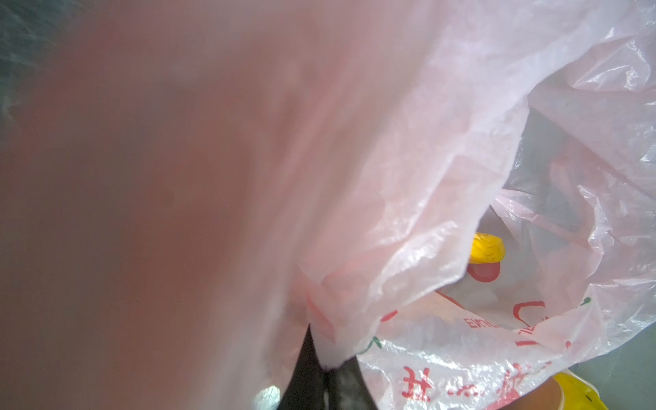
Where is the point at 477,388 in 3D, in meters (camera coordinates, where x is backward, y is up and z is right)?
(-0.116, -0.092, 0.076)

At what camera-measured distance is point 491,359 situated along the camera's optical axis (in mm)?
120

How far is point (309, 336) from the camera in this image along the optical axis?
0.242ft

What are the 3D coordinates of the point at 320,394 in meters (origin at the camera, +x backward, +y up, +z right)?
(-0.059, -0.047, -0.002)

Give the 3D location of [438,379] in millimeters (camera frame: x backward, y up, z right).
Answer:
(-116, -86, 56)

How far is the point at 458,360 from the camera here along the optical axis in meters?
0.12

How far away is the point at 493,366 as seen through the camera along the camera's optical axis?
11.8 centimetres

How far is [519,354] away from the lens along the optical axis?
12.4cm

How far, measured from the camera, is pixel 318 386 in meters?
0.06

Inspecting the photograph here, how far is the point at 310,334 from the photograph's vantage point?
0.245 ft

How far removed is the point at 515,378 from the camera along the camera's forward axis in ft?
0.39

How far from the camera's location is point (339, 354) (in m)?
0.07
